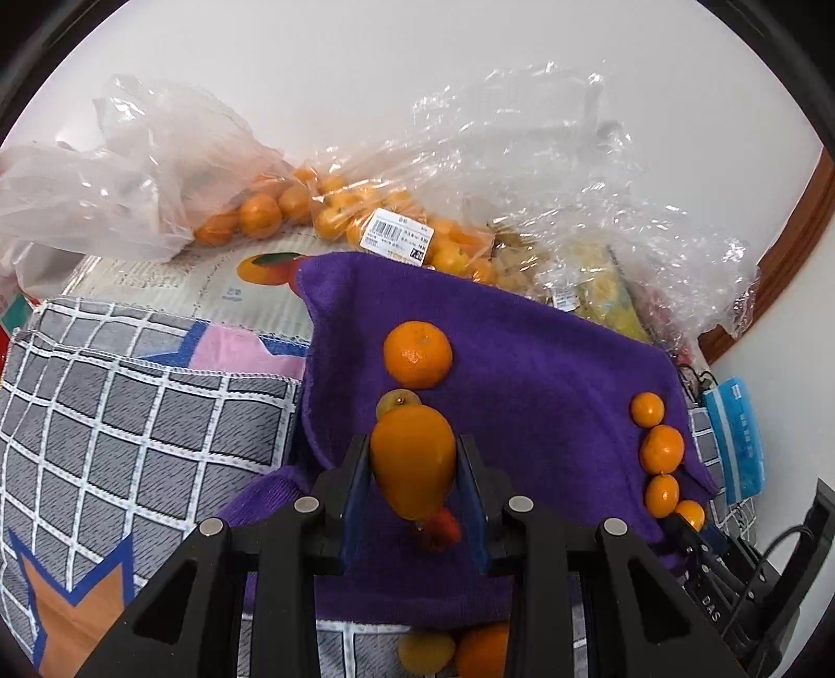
| gripper opening for the mandarin near 418,355 | 4.0 cm |
| the small red fruit near 444,527 camera distance | 13.5 cm |
| which nearer the purple towel near 548,376 vs the oblong orange fruit near 413,464 | The oblong orange fruit |
